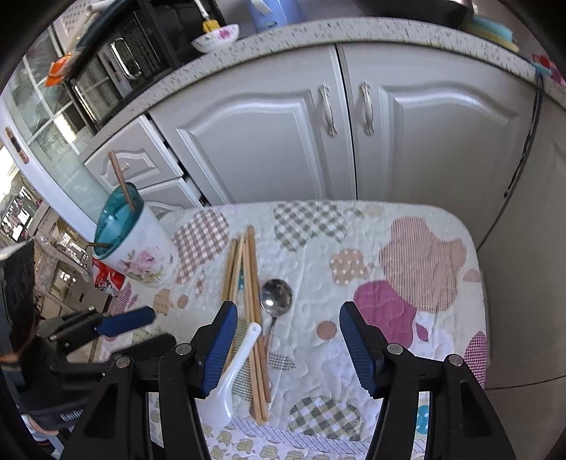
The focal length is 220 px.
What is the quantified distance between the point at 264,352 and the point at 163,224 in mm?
349

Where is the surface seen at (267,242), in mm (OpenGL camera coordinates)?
(-25, 13, -303)

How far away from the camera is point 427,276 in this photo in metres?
0.21

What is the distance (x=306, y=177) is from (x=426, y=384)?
489mm

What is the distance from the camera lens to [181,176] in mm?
541

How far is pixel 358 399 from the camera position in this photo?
16.6 centimetres

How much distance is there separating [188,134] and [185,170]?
135 mm

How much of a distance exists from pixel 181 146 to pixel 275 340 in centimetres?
50.7

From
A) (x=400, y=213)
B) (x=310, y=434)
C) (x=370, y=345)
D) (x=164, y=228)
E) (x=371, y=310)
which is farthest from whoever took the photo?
(x=164, y=228)

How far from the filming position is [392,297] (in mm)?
214

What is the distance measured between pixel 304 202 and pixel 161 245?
230 millimetres

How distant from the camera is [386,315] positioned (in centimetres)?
20.7

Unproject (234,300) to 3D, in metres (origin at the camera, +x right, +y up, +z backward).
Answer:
(-0.063, -0.061, -0.257)

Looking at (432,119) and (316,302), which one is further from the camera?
(432,119)

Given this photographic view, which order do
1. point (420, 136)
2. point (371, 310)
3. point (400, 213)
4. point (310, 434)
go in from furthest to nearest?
1. point (420, 136)
2. point (400, 213)
3. point (371, 310)
4. point (310, 434)

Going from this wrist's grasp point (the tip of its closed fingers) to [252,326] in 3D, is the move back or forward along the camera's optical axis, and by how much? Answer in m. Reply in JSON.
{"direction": "forward", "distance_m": 0.089}

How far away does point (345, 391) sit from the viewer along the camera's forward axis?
175 millimetres

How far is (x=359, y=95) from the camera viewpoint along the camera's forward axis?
29.1 cm

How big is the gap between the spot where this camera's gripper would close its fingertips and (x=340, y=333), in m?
0.11

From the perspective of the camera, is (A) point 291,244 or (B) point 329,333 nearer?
(B) point 329,333

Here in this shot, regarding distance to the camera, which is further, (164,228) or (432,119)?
(164,228)

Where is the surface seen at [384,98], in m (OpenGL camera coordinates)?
(0.173, 0.267, -0.284)

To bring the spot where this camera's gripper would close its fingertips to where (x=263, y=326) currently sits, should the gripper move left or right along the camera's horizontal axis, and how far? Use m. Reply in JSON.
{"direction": "left", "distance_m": 0.027}

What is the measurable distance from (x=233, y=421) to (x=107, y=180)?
2.836ft

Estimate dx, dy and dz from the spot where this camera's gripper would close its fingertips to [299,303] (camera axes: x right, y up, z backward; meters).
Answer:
(0.015, -0.023, -0.113)

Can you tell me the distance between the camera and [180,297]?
0.961ft

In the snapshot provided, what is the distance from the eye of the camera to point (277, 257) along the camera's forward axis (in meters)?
0.28
